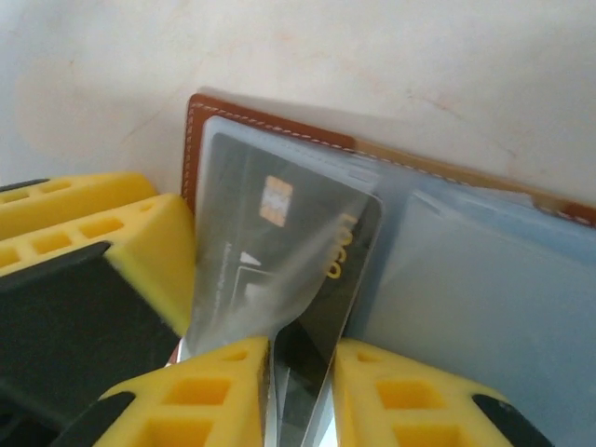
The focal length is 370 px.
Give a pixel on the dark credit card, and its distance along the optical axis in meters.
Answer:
(251, 270), 0.104 meters

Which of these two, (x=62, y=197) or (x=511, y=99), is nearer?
(x=511, y=99)

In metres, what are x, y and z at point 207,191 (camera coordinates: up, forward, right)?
(0.010, 0.109, -0.026)

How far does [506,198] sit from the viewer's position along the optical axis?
0.07 m

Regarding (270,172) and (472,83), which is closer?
(472,83)

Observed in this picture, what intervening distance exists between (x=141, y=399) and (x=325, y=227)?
5.2 centimetres

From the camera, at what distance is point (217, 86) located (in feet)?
0.36

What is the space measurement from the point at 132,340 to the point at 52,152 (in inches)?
5.06

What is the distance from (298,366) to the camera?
0.323 feet

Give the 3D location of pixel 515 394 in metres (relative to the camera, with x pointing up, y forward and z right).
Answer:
(-0.036, 0.076, 0.046)

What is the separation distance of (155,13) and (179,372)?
11.1 cm

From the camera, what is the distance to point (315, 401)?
3.85 inches

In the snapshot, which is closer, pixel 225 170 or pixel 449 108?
pixel 449 108

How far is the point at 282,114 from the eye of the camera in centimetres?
10.0

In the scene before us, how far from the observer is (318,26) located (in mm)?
89

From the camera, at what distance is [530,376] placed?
0.07 m

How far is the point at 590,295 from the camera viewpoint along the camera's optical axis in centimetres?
6.8
